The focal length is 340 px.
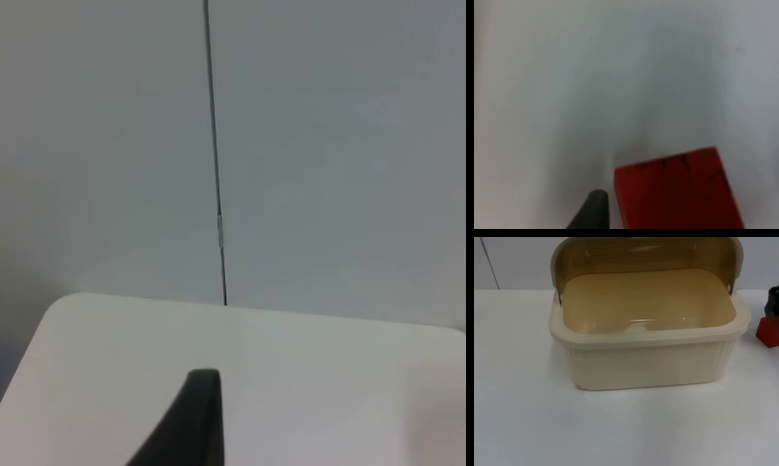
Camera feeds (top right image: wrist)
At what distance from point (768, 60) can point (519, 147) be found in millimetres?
174

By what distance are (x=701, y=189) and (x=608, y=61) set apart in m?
0.114

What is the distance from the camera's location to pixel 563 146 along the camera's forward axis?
201 millimetres

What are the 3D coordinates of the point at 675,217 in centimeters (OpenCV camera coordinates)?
(2.1, 4.3, 14.1)

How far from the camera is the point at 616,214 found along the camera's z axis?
0.188 m

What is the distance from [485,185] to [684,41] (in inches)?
6.19

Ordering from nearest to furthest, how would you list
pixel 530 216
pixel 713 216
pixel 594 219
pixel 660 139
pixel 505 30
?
pixel 594 219 → pixel 713 216 → pixel 530 216 → pixel 660 139 → pixel 505 30

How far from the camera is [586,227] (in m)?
0.086

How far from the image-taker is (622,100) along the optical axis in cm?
21.6

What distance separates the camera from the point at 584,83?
0.717ft

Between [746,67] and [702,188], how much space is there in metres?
0.116

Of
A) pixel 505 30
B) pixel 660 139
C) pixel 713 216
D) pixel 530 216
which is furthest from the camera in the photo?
pixel 505 30

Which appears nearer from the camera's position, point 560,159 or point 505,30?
point 560,159

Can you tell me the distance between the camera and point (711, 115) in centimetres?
21.6

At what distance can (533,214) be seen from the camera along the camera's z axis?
0.185 m

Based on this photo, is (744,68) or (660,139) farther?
(744,68)

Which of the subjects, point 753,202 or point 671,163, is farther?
point 753,202

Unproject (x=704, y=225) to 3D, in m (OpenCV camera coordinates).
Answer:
(0.033, 0.046, 0.140)

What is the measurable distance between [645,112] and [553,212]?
0.080 meters

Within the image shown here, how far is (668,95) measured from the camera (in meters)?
0.219

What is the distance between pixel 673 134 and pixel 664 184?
6.5 centimetres

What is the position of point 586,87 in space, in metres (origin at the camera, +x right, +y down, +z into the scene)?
(-0.026, -0.018, 0.217)

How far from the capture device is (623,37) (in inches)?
9.21
